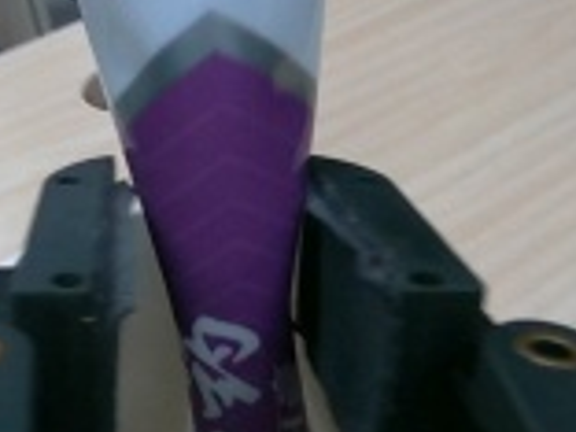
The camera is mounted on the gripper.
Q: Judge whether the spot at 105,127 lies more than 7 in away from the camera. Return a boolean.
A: True
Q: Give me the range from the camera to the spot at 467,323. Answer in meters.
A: 0.077
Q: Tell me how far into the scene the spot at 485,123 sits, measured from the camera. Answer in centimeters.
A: 31.1
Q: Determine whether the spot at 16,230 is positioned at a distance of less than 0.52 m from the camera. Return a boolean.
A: True
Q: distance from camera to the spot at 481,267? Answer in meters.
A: 0.253
